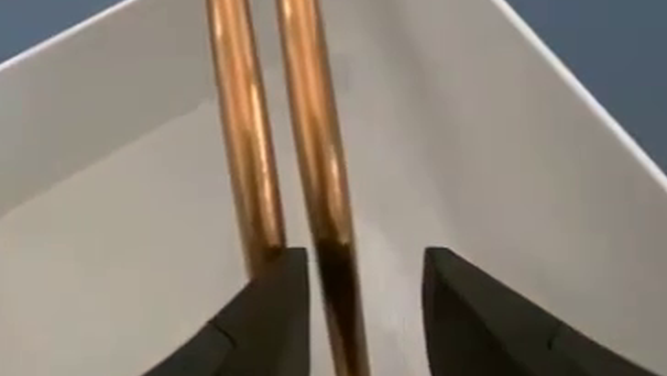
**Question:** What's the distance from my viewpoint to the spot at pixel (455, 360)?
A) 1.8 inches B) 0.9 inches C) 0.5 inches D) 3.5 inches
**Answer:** D) 3.5 inches

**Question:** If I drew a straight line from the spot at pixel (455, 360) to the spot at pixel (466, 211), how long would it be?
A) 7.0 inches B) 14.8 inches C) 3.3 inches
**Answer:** C) 3.3 inches

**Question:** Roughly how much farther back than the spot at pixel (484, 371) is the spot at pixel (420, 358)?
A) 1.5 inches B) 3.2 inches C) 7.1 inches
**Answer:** B) 3.2 inches

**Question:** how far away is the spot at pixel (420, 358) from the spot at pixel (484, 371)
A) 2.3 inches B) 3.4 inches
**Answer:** B) 3.4 inches

